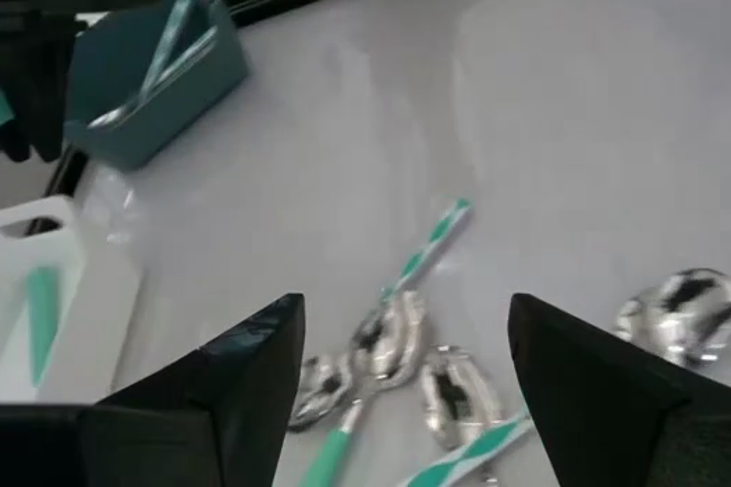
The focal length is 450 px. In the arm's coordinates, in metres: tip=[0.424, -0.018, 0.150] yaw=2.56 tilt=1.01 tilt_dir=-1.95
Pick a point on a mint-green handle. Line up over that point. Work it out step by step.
Mint-green handle: pixel (325, 466)
Spot straight below the gripper: (478, 441)
Gap right in the picture ≈ -0.081 m
Gap up in the picture ≈ -0.006 m
Picture right, in the arm's axes = (cos(yaw), sin(yaw)) = (cos(2.56), sin(2.56)) = (-0.836, 0.549)
Picture up, in the arm's axes = (-sin(yaw), cos(yaw)) = (-0.549, -0.836)
Move = gap right × picture right + gap up × picture up = -0.081 × (-0.836, 0.549) + (-0.006) × (-0.549, -0.836) = (0.071, -0.039) m
Goal = tip + move = (0.424, -0.018) + (0.071, -0.039) = (0.495, -0.057) m
Length of the move = √(0.071² + (-0.039)²) = 0.081 m
Already lined up (within 0.02 m)? 0.081 ≥ 0.02, so no
